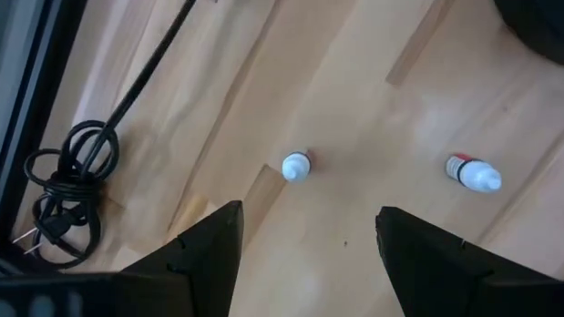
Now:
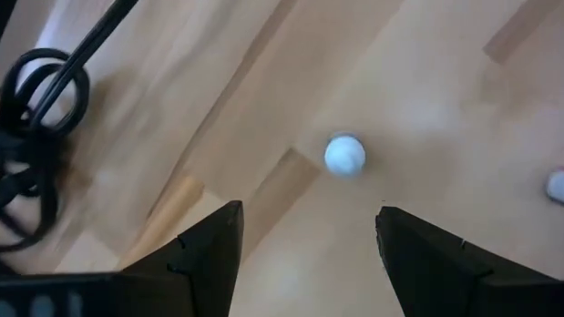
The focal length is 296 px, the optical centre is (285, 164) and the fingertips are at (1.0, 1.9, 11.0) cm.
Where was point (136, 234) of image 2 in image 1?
[161, 243]
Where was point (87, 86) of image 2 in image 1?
[117, 141]
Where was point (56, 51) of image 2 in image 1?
[94, 121]
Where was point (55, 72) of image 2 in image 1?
[94, 135]
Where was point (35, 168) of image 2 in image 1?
[84, 203]
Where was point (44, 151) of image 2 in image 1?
[89, 190]
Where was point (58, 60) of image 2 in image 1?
[96, 127]
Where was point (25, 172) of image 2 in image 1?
[77, 207]
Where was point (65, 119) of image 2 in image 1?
[104, 166]
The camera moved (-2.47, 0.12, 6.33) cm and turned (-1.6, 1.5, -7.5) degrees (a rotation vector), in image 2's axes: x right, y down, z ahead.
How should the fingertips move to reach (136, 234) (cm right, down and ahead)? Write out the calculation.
Same point in image 1: (161, 243)
Lens distortion: small
Without the rotation = (161, 243) rotated by (1.6, -1.5, 7.5) degrees = (144, 218)
Parallax in y = 218 - 234 = -16 px
Pixels from centre = 218 - 164 = 54 px
Depth = (focal length · move down - pixels from centre · move ahead) / parallax = (296 · 0.12 - 54 · 6.33) / (-16) = (35.52 - 341.82) / (-16) = -306.3 / (-16) = 19.1 cm
Right of the camera = (x - centre x) · depth / focal length = (136 - 285) · 19.1 / 296 = -9.6 cm
Down from the camera = (y - centre y) · depth / focal length = (234 - 164) · 19.1 / 296 = 4.5 cm
From the fingertips = (right, down, depth) - fingertips = (-9.6, 4.5, 19.1) - (1.0, 1.9, 11.0) = (-10.6, 2.6, 8.1) cm
Between the fingers? no
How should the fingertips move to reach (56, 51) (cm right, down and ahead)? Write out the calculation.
Same point in image 1: (94, 121)
Lens distortion: small
Without the rotation = (94, 121) rotated by (1.6, -1.5, 7.5) degrees = (90, 86)
Parallax in y = 86 - 51 = 35 px
Pixels from centre = 86 - 164 = -78 px
Depth = (focal length · move down - pixels from centre · move ahead) / parallax = (296 · 0.12 - (-78) · 6.33) / 35 = (35.52 - (-493.74)) / 35 = 529.26 / 35 = 15.1 cm
Right of the camera ≈ -11.9 cm
Down from the camera ≈ -5.8 cm
From the fingertips = (right, down, depth) - fingertips = (-11.9, -5.8, 15.1) - (1.0, 1.9, 11.0) = (-12.9, -7.7, 4.1) cm
Between the fingers? no
